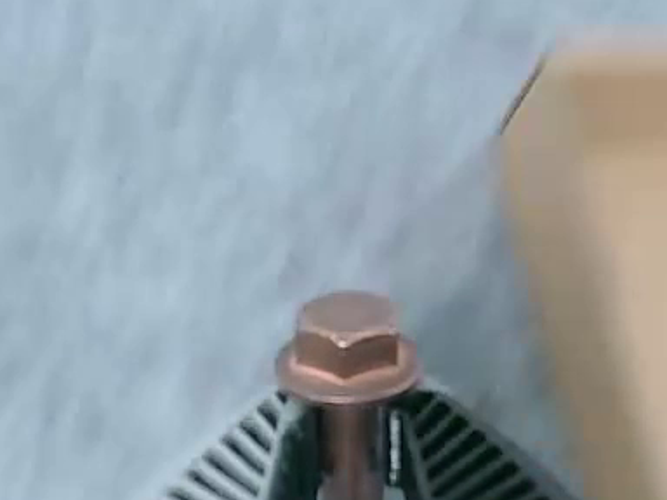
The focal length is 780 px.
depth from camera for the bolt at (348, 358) It's 4.3 inches away.
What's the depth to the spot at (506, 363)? Approximately 8.0 inches.
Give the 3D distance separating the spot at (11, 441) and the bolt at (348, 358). Just about 4.1 inches.
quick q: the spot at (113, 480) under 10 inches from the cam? yes
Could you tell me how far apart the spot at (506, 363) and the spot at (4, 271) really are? I'd say 5.0 inches.
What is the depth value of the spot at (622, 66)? Roughly 8.1 inches.
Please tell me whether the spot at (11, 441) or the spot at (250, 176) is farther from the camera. The spot at (250, 176) is the more distant one.
